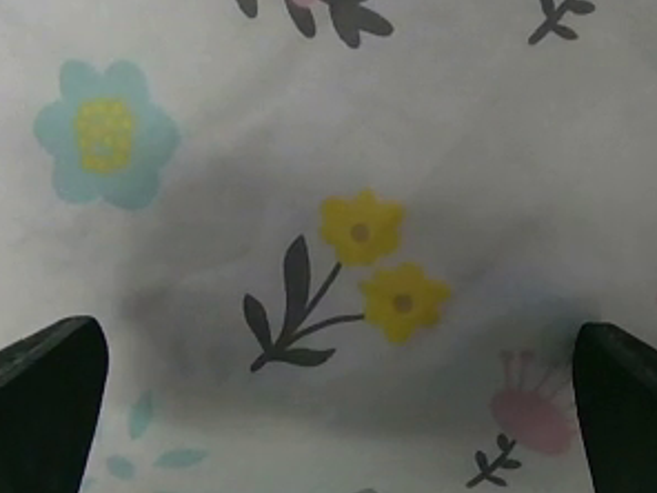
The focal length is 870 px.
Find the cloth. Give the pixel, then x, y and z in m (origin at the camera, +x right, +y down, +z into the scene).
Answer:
[380, 27], at (0.008, -0.034, 0.136)

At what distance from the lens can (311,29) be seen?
0.14 m

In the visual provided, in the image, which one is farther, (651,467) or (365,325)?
(365,325)

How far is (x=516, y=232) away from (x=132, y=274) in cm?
6.8

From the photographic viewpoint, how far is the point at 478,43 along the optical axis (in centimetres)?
13.3

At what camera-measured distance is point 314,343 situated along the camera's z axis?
15.3 cm

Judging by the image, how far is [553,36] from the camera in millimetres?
131

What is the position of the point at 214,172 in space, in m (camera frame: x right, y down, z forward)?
(-0.019, -0.013, 0.148)

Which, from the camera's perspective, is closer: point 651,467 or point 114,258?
point 651,467

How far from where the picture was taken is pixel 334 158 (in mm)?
143

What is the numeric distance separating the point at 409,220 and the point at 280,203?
0.02 m

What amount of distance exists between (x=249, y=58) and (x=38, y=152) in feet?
0.14

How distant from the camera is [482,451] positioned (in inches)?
6.00

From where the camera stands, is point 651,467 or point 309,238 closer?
point 651,467

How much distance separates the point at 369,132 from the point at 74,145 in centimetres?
5.2

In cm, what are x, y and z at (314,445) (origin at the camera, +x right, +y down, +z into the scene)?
(-0.2, 3.6, 15.9)

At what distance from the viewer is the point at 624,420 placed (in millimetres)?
121

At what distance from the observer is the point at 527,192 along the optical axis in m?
0.14
